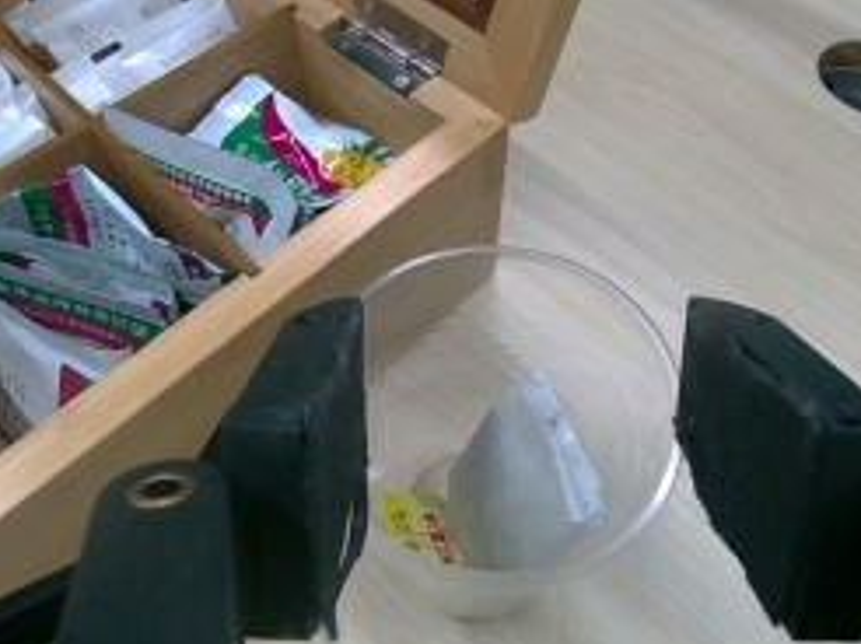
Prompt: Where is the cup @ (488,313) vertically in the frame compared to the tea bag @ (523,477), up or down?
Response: up

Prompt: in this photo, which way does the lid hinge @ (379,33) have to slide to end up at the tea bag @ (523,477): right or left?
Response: right

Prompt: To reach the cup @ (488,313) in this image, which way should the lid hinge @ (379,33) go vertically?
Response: down

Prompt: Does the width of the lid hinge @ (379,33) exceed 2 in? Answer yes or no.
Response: No

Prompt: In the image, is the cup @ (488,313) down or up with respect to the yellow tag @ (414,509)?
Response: up

